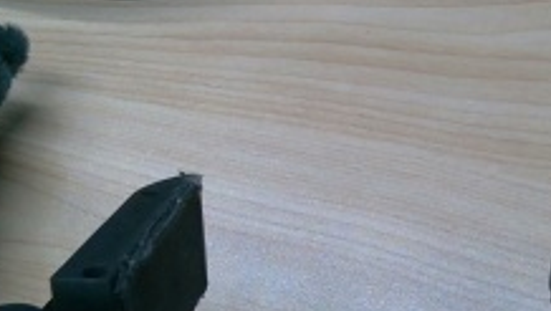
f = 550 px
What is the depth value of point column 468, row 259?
13.3 cm
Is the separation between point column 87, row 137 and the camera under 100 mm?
nope
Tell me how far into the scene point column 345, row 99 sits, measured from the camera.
17.3 cm
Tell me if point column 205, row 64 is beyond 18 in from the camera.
nope
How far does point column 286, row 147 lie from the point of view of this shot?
16.2 cm
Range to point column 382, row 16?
19.8 cm
